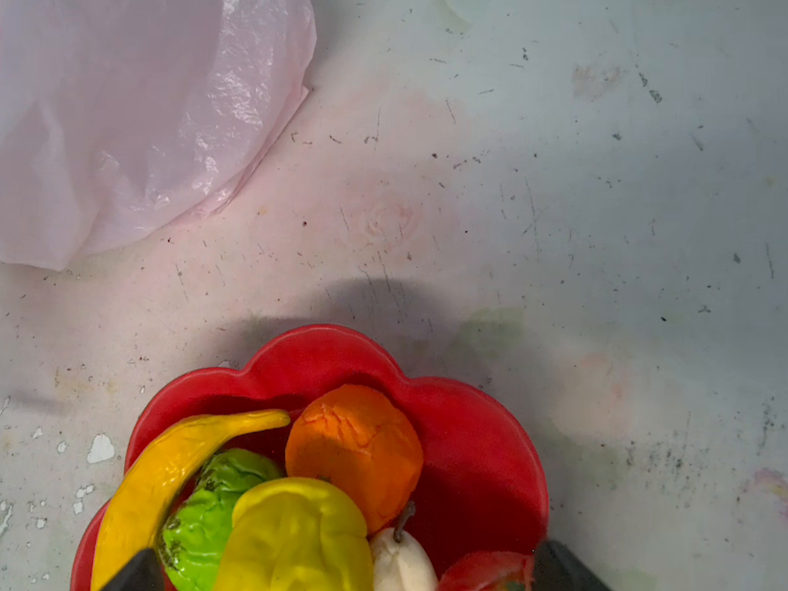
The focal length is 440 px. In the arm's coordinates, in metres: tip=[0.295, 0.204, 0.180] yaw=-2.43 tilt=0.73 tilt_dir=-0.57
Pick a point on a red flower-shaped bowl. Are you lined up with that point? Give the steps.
Red flower-shaped bowl: at (470, 449)
Spot straight below the gripper: (400, 492)
Gap right in the image ≈ 0.033 m
Gap up in the image ≈ 0.017 m
Image right, in the arm's axes = (cos(yaw), sin(yaw)) = (cos(-2.43), sin(-2.43)) = (-0.757, -0.653)
Image up, in the arm's axes = (-sin(yaw), cos(yaw)) = (0.653, -0.757)
Move = gap right × image right + gap up × image up = 0.033 × (-0.757, -0.653) + 0.017 × (0.653, -0.757) = (-0.014, -0.034) m
New position = tip + move = (0.295, 0.204) + (-0.014, -0.034) = (0.281, 0.170) m
Distance to move = √((-0.014)² + (-0.034)²) = 0.037 m
Lined up (within 0.02 m)? 0.037 ≥ 0.02, so no
